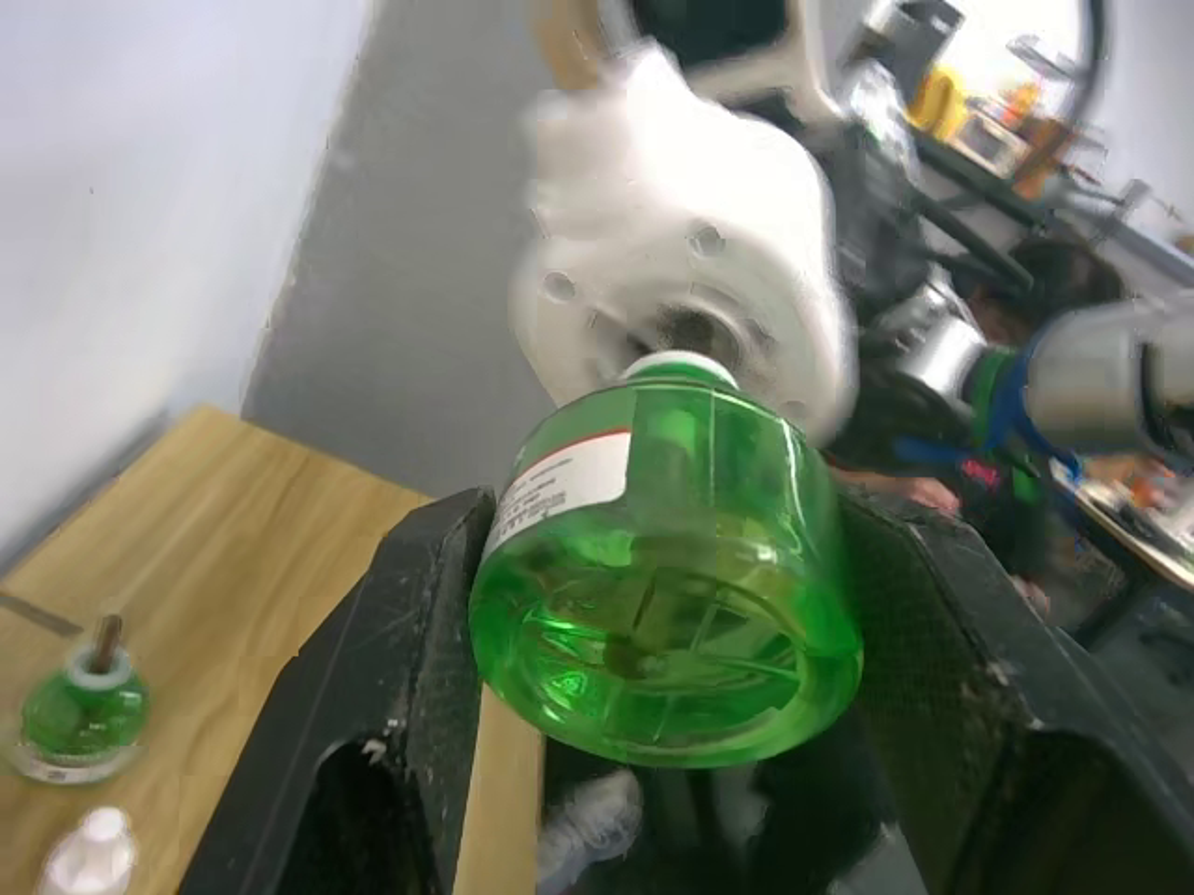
Is the green bottle near (661,619) or the white cap near (94,862) the nearer one? Reply in plain English. -> Weighing the green bottle near (661,619) against the white cap near (94,862) for camera distance, the nearer is the green bottle.
Estimate the green bottle near (661,619)'s real width, not how big it looks in the image. Reply in plain English. -> From the image, the width of the green bottle near (661,619) is estimated at 4.1 cm.
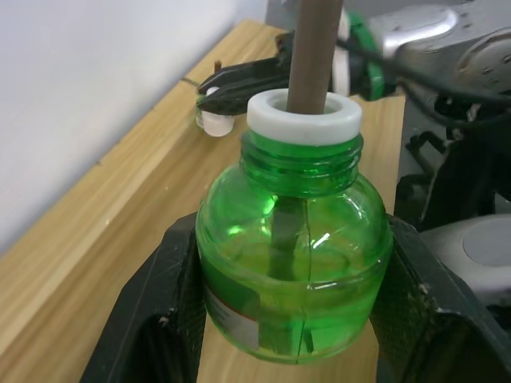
Estimate the bottle near (281,306)'s real width, not how big it looks in the image. Reply in plain English. -> From the image, the width of the bottle near (281,306) is estimated at 4.2 cm.
